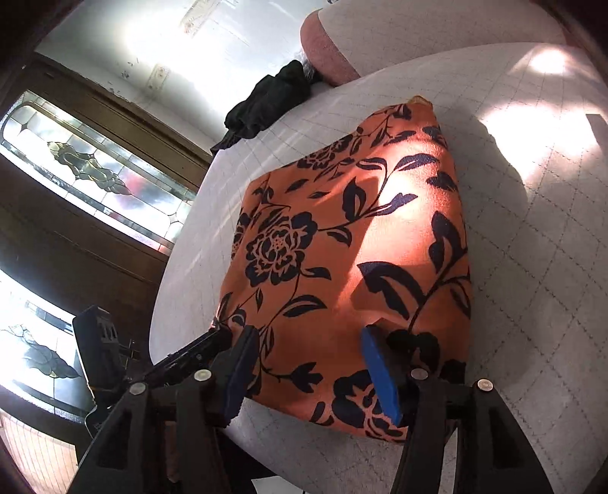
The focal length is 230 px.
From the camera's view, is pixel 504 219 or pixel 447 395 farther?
pixel 504 219

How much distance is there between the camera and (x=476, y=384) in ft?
0.198

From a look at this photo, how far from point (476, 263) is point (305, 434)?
0.186m

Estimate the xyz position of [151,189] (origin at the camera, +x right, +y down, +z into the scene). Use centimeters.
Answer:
(-74.9, -37.7, 89.2)

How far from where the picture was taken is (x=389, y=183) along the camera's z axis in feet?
0.485

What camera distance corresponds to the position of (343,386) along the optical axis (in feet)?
0.361

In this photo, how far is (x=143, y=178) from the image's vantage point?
854 mm

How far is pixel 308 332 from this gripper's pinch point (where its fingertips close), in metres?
0.010

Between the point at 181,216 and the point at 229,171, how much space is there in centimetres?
60.7

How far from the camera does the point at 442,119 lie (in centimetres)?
20.0

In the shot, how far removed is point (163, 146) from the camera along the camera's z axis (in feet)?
2.981

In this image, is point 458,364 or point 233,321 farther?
point 233,321

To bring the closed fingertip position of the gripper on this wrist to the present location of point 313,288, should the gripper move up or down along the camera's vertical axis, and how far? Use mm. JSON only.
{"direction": "up", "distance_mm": 23}

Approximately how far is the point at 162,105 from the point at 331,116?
1117 millimetres

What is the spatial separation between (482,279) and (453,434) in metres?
0.103

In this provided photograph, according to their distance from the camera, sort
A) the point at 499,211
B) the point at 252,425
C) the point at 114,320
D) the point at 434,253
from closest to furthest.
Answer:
the point at 434,253
the point at 499,211
the point at 252,425
the point at 114,320

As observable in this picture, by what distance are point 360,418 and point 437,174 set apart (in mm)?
149

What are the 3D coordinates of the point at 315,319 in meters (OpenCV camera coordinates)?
(0.004, 0.031, 0.140)

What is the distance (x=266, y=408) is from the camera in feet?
0.631

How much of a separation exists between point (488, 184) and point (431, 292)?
12.9 cm

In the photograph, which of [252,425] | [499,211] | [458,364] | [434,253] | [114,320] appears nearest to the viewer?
[458,364]

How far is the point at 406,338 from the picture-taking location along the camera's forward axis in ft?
0.333

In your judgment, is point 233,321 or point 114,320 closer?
point 233,321

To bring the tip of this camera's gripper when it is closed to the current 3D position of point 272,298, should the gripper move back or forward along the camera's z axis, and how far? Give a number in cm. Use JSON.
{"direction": "forward", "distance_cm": 4.8}

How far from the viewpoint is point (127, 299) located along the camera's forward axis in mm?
792

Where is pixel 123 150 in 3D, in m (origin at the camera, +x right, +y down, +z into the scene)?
(-0.882, -0.561, 0.750)

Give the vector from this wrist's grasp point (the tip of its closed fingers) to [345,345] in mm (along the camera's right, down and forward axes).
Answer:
(19, 5, -9)
